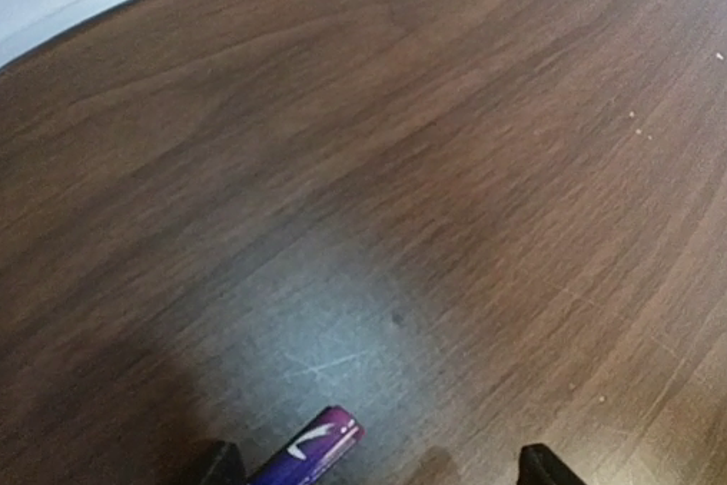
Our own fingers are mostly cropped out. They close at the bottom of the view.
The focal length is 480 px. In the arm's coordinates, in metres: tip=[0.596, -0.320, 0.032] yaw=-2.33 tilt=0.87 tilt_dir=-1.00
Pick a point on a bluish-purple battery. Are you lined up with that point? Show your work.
Bluish-purple battery: pixel (301, 469)
Going straight down, the gripper lands at: (357, 462)
Offset right in the picture ≈ -0.016 m
Offset up in the picture ≈ -0.001 m
Picture right, in the arm's axes = (cos(yaw), sin(yaw)) = (cos(-2.33), sin(-2.33)) = (-0.688, -0.725)
Picture up, in the arm's axes = (-sin(yaw), cos(yaw)) = (0.725, -0.688)
Move = offset right × picture right + offset up × picture up = -0.016 × (-0.688, -0.725) + (-0.001) × (0.725, -0.688) = (0.010, 0.012) m
Target = tip + move = (0.596, -0.320) + (0.010, 0.012) = (0.606, -0.308) m
Distance to move = √(0.010² + 0.012²) = 0.016 m
Lined up (within 0.02 m)? 0.016 < 0.02, so yes
